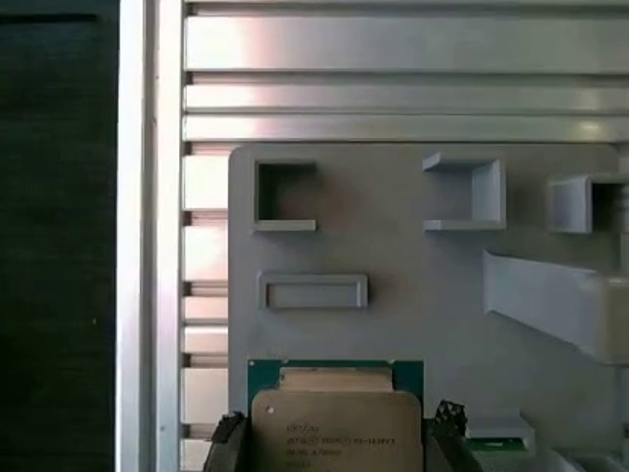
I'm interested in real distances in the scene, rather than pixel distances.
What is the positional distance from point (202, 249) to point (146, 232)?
33mm

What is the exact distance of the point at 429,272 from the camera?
335 mm

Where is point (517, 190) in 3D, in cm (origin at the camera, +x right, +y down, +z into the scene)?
(11.2, -2.6, 33.6)

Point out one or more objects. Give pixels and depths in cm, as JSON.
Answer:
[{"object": "grey fixture", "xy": [423, 289], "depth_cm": 33.5}]

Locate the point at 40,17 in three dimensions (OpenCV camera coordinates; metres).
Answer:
(-0.523, -0.417, 1.108)

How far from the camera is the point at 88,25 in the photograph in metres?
1.147

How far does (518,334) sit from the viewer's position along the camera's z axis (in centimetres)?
33.8

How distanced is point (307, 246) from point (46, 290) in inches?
38.46

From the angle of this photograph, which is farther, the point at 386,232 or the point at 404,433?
the point at 386,232

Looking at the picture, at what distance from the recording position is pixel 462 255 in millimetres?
335

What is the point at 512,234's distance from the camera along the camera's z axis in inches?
13.23

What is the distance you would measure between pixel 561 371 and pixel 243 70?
0.244m

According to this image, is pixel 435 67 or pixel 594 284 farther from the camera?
pixel 435 67

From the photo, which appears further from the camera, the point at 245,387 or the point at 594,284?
the point at 245,387

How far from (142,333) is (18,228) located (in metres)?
0.951

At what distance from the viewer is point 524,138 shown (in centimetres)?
34.1

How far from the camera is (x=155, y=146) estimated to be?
341mm

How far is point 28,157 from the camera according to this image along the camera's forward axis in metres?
1.154
